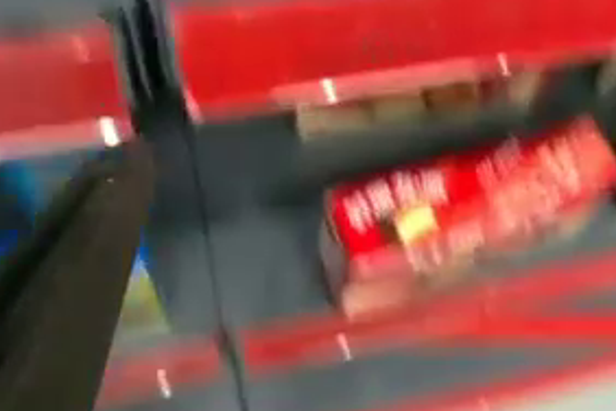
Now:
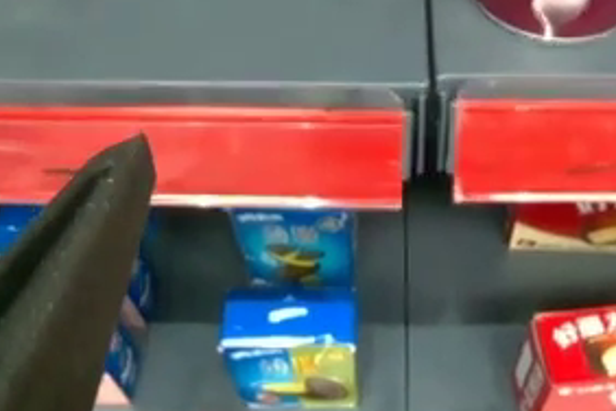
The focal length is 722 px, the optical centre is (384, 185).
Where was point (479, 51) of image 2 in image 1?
out of view
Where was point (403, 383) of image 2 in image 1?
[210, 284]
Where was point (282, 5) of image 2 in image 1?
out of view
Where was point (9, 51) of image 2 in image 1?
out of view
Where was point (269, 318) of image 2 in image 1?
hidden
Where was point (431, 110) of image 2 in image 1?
[143, 25]
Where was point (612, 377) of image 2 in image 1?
[407, 244]
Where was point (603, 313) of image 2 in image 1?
[393, 186]
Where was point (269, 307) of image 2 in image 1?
hidden
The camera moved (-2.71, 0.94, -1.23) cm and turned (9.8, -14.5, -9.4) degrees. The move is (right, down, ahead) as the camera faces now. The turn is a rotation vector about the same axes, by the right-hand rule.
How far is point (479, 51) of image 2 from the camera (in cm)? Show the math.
Match in image 1: out of view, so can't triangulate
Estimated depth ≈ 27.0 cm
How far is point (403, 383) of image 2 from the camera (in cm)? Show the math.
Match in image 1: (210, 284)
Lens distortion: small
Corrected for the turn = (210, 284) rotated by (-9.8, 14.5, 9.4) degrees = (369, 394)
Disparity in x = 369 − 403 = -34 px
Pixels from centre = 369 − 384 = -15 px
Depth = (focal length × move right − pixels from centre × move ahead) / disparity = (722 × (-2.71) − (-15) × (-1.23)) / (-34) = (-1956.62 − 18.45) / (-34) = -1975.07 / (-34) = 58.1 cm
